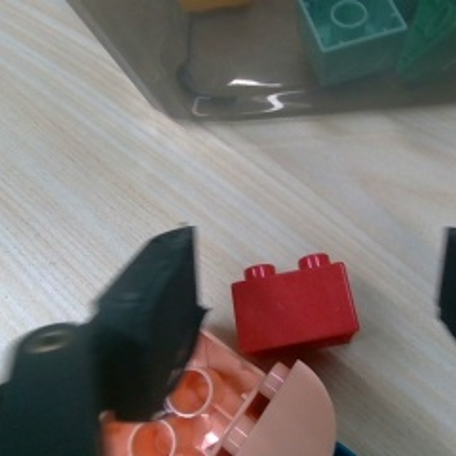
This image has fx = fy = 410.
Edge to edge, the small red plastic building brick at <293, 306> spans 0.020 meters.
Taking its longest dimension, the small red plastic building brick at <293, 306> measures about 0.031 meters.
The image puts the small red plastic building brick at <293, 306> at a depth of 0.109 meters.
